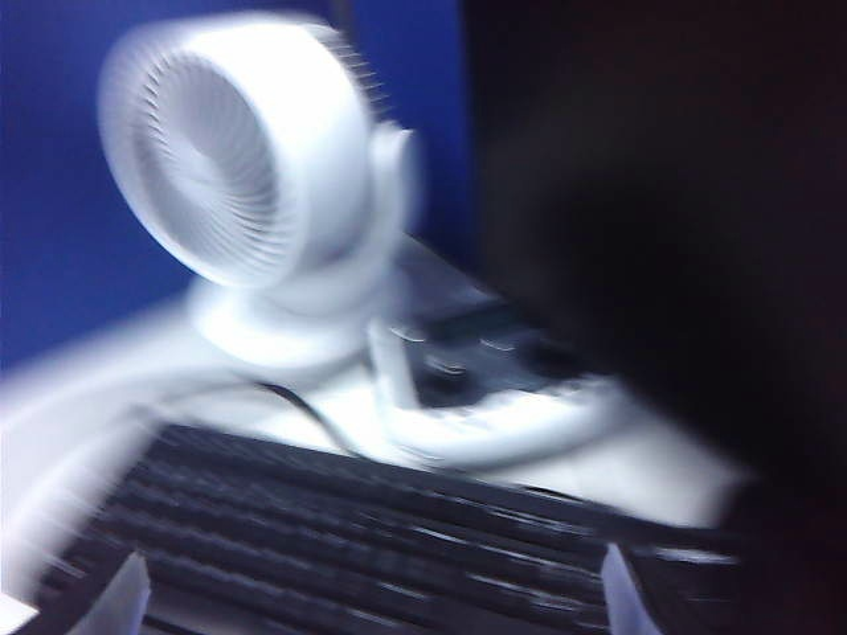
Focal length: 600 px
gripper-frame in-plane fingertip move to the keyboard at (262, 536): Left by 10 cm; down by 25 cm.
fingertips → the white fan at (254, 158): 37 cm.
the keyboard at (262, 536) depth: 39 cm.
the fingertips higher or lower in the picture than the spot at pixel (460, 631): Higher.
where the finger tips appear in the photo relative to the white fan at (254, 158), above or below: Below.
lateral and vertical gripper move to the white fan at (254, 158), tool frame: Left by 12 cm; down by 4 cm.
